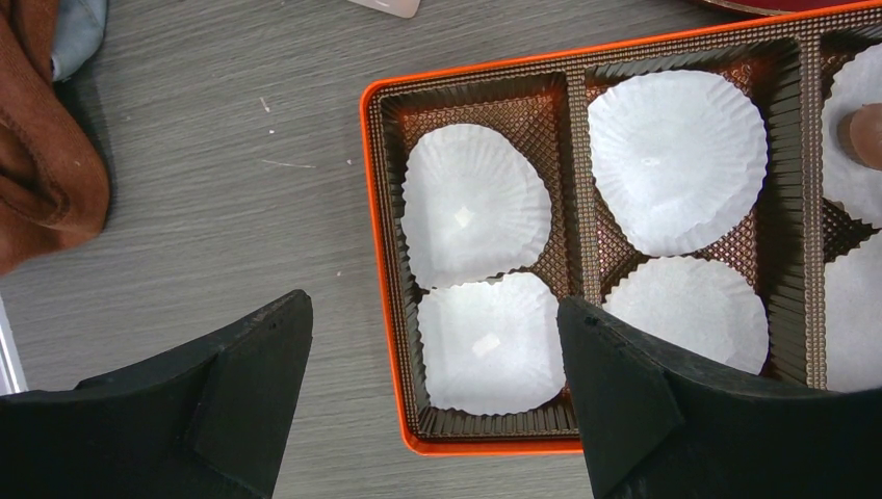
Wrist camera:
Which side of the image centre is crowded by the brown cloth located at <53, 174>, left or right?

left

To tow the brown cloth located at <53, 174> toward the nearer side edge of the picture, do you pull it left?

yes

